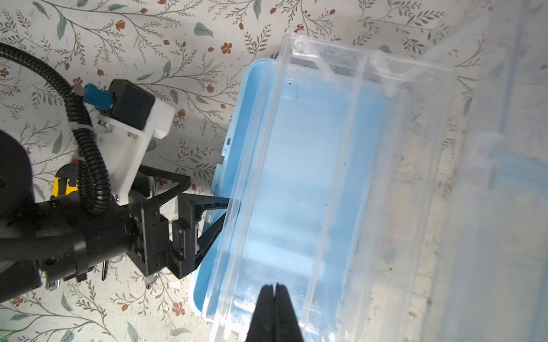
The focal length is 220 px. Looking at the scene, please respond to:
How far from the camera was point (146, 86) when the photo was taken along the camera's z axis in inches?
12.94

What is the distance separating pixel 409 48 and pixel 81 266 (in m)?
0.42

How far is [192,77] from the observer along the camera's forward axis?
323mm

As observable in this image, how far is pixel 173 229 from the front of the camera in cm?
18.9

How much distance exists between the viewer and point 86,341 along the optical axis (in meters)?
0.31

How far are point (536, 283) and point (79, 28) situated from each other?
0.71m

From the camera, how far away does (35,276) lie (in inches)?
5.84

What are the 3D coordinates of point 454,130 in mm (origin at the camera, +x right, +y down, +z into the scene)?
(237, -50, 286)

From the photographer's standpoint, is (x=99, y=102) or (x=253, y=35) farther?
(x=253, y=35)

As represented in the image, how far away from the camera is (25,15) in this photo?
1.165 feet

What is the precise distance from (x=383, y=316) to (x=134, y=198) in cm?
29.7

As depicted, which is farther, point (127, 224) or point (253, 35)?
point (253, 35)

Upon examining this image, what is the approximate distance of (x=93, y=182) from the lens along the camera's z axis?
159mm

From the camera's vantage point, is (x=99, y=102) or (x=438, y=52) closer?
(x=99, y=102)

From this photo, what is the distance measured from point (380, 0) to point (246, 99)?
0.24m

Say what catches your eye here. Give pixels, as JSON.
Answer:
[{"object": "clear inner tray", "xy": [329, 184]}]

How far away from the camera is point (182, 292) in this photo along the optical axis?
0.30 m

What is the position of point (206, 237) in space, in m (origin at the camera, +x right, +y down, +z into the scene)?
(-0.066, 0.061, 0.218)
